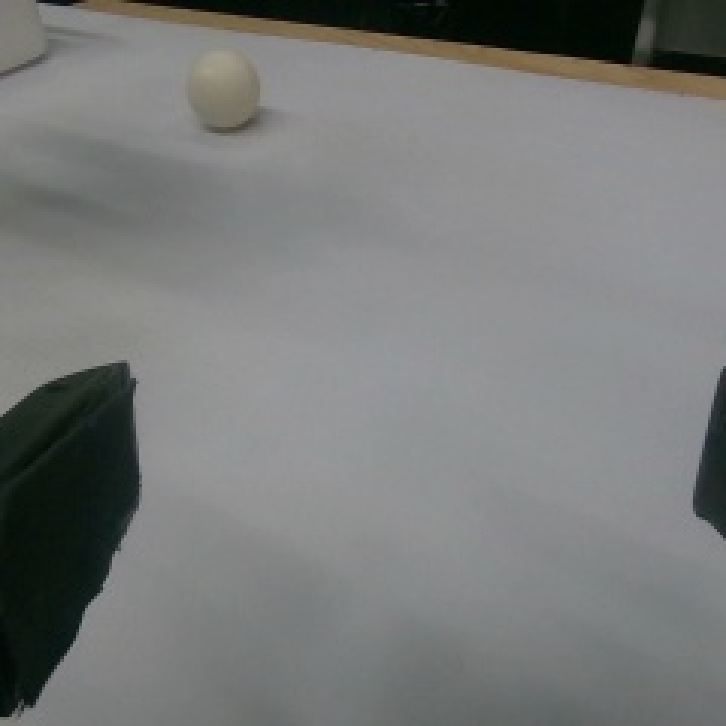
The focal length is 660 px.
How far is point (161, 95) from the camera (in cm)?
40.8
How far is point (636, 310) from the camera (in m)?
0.230
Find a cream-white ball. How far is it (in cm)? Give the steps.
Location: (225, 83)
Opposite edges: (223, 52), (223, 128)
Size in pixels = 128 - 52 = 76 px
Actual size ≈ 3.8 cm
Depth = focal length × actual size / size in pixels = 660 × 3.8 / 76 = 33.0 cm
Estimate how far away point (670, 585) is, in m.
0.155
